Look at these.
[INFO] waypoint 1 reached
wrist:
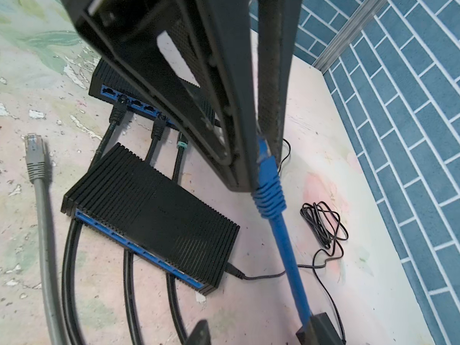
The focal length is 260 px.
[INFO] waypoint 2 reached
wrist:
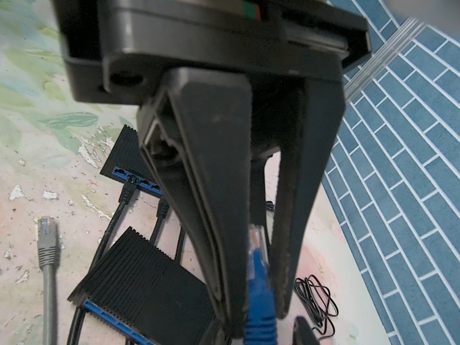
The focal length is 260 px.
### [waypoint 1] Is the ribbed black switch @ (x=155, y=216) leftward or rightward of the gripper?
left

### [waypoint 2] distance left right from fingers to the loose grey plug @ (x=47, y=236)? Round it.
left by 18 centimetres

